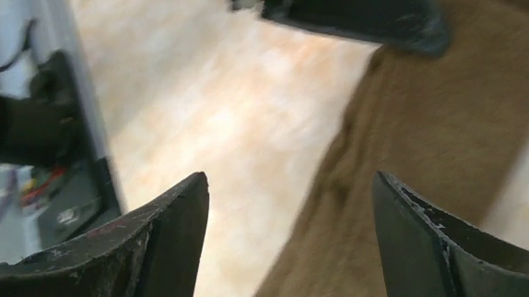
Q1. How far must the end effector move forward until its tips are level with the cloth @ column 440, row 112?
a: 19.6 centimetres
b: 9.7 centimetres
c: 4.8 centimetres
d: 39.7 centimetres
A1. c: 4.8 centimetres

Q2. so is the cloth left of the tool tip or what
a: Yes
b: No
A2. b: No

